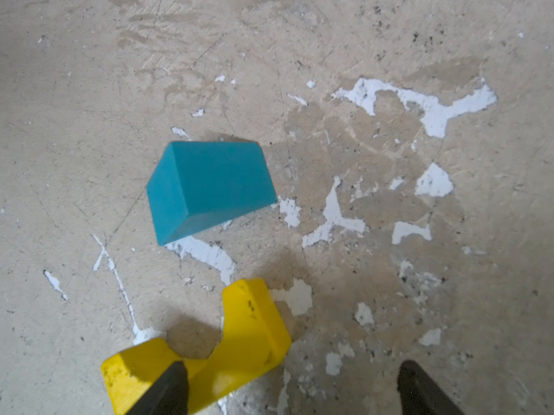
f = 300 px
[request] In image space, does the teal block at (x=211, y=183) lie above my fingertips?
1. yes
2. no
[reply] 1.
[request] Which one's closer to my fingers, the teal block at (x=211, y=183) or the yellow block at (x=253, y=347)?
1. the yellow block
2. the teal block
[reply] 1.
